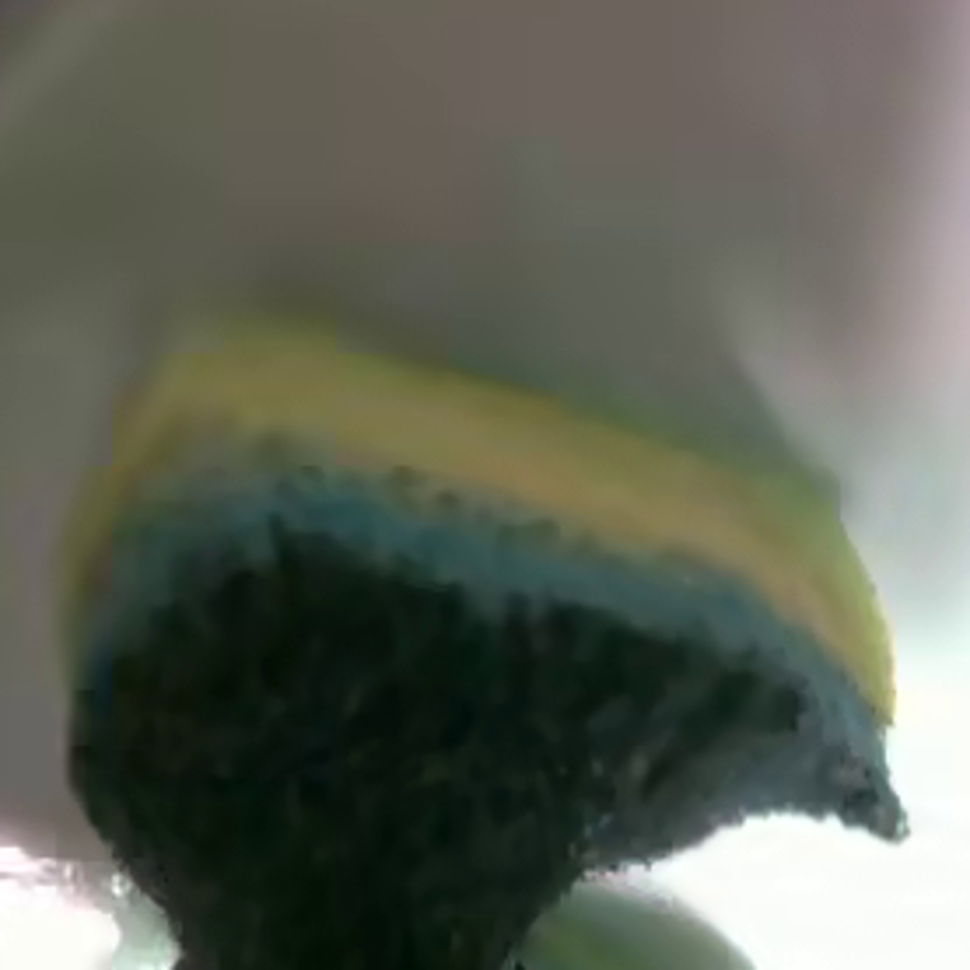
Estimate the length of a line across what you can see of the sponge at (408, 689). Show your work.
Physical size ≈ 6.1 cm
Edge pixels: (115, 857), (785, 476)
Size in pixels = √((785 − 115)² + (857 − 476)²) = 771 px
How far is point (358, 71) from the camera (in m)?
0.077
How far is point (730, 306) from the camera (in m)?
0.088
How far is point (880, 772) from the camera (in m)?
0.106
